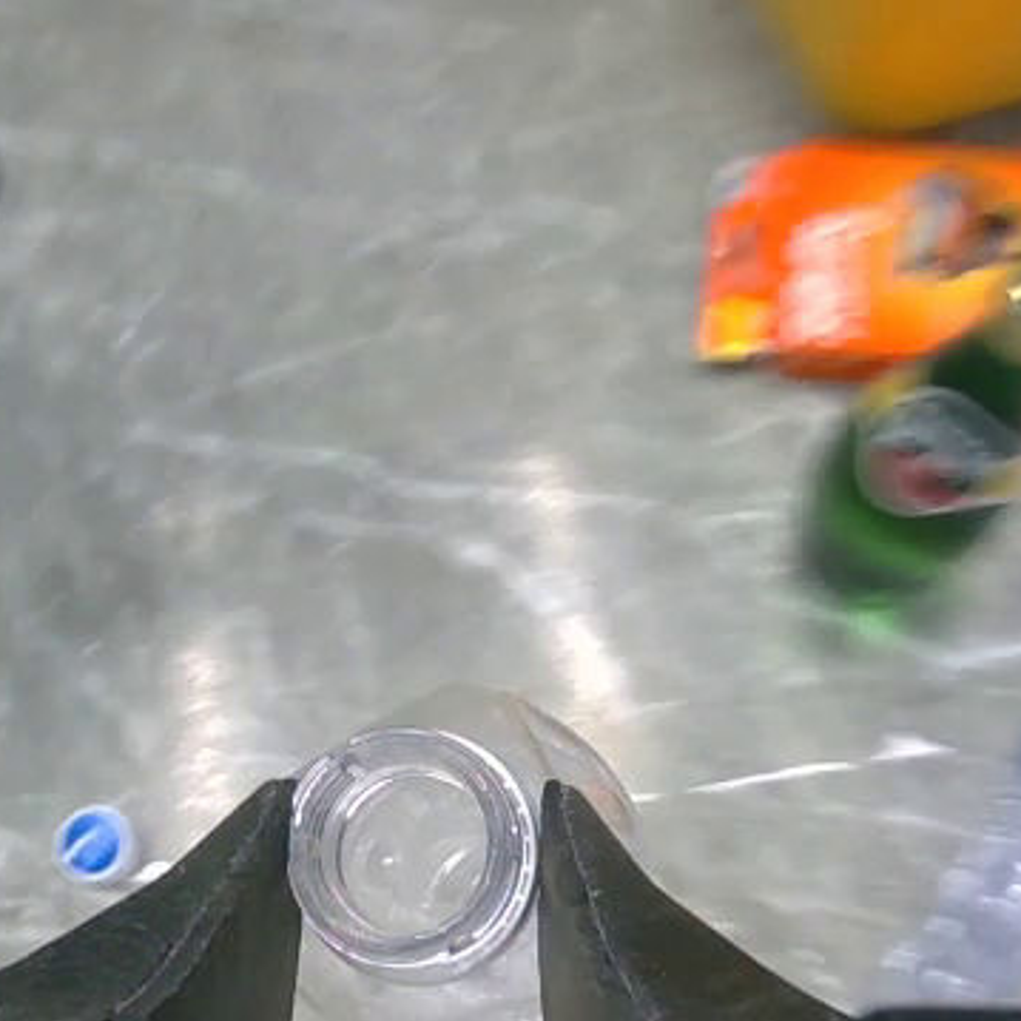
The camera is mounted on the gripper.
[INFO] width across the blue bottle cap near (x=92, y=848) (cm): 3
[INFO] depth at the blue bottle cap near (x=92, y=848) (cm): 44
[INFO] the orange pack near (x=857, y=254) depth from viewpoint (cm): 47
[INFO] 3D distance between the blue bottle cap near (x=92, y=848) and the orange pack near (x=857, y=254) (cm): 40
